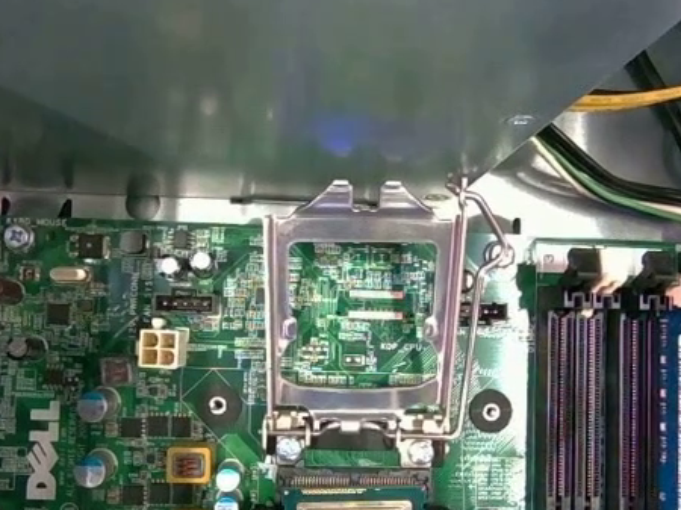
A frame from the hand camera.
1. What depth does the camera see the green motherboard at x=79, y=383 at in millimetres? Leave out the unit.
157
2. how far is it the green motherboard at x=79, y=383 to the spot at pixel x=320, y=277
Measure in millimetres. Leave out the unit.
71
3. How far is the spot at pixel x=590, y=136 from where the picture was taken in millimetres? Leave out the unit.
186
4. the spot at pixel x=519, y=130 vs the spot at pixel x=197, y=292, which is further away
spot at pixel x=197, y=292
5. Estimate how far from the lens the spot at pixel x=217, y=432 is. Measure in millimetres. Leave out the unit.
158
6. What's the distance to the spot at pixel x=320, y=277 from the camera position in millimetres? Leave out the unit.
165
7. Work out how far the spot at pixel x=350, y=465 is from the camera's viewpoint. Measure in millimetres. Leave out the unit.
154
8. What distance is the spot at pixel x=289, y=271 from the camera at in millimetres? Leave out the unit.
165
